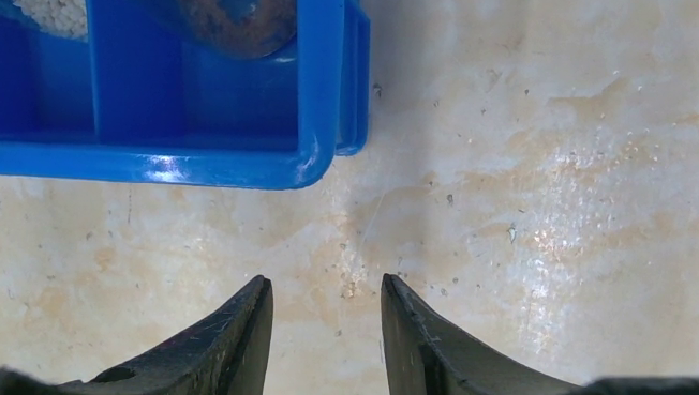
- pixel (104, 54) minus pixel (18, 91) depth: -2.4 inches
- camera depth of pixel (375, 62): 7.9 inches
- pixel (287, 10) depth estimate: 7.6 inches
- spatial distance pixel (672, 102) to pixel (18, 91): 11.3 inches
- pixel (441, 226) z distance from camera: 8.1 inches
